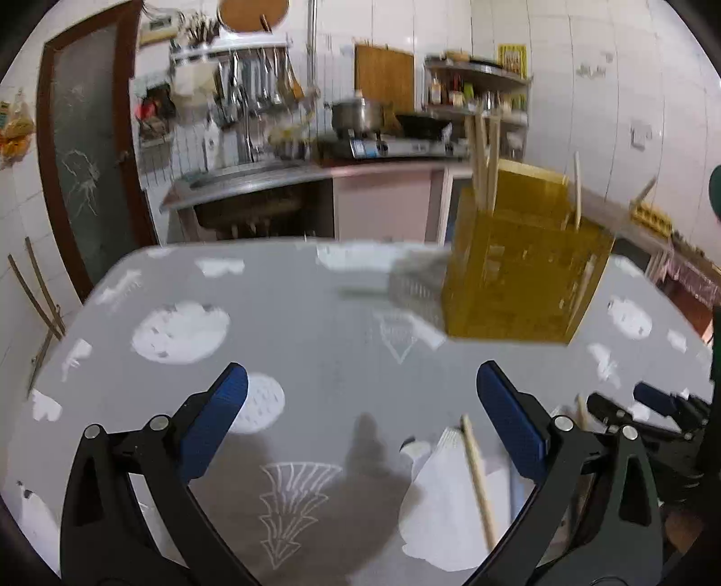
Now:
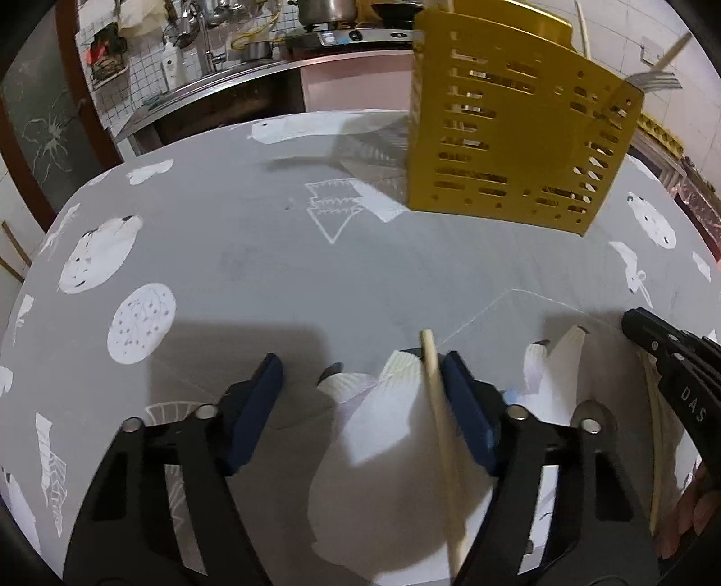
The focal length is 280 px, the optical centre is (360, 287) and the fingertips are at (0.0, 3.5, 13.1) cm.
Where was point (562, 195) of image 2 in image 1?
[551, 321]
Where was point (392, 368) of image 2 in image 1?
[444, 439]
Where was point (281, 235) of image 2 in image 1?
[364, 354]
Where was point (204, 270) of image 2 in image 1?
[306, 373]
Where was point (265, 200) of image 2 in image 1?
[344, 324]
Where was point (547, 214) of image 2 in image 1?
[541, 334]
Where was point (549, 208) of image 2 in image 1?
[542, 330]
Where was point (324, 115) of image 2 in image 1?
[376, 249]
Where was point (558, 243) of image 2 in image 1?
[548, 354]
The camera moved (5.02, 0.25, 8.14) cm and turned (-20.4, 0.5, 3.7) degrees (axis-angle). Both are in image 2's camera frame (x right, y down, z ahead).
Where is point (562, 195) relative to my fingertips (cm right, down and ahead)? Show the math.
Match in image 1: (551, 321)
Lens distortion: too large to triangulate
Depth by eye ≈ 14.8 cm
Right of the camera ≈ 14.0 cm
Down from the camera ≈ -6.4 cm
Offset = (right, down, depth) - fingertips = (14.0, -6.4, 14.8) - (0.0, 3.5, 13.1) = (14.0, -9.9, 1.7) cm
Between the fingers? no
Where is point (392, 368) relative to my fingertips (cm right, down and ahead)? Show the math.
Match in image 1: (444, 439)
Lens distortion: too large to triangulate
Depth by eye ≈ 11.9 cm
Right of the camera ≈ 1.4 cm
Down from the camera ≈ 3.6 cm
Offset = (right, down, depth) - fingertips = (1.4, 3.6, 11.9) - (0.0, 3.5, 13.1) = (1.4, 0.1, -1.2) cm
Between the fingers? yes
